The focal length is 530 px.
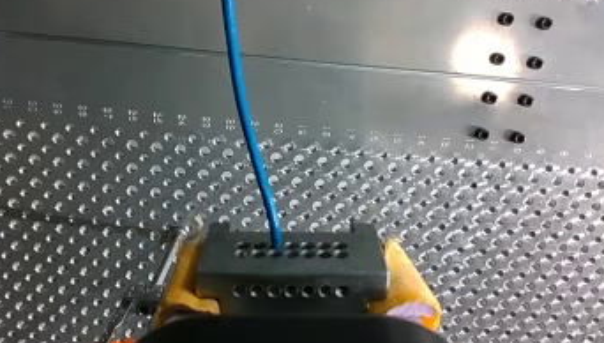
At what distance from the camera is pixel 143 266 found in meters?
0.473

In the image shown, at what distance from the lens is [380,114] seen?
0.440m

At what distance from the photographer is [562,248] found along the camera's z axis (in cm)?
48.4

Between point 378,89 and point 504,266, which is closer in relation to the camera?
point 378,89

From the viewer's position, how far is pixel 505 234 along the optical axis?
476mm

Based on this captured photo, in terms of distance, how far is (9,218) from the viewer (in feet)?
1.482

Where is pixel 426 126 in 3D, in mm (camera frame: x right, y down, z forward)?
(103, -37, 445)

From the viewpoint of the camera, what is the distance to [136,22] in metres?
0.411

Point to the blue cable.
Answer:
(244, 110)

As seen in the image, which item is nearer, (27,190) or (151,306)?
(151,306)

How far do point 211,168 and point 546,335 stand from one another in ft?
1.147

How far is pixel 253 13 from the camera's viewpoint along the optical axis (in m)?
0.413

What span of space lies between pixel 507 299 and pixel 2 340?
0.471m

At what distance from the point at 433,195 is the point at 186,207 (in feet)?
0.704

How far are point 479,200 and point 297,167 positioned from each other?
0.527 feet

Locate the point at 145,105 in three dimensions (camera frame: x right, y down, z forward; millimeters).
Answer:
(-127, -54, 429)

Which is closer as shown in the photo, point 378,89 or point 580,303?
point 378,89

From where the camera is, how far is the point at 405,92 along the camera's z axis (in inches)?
17.16
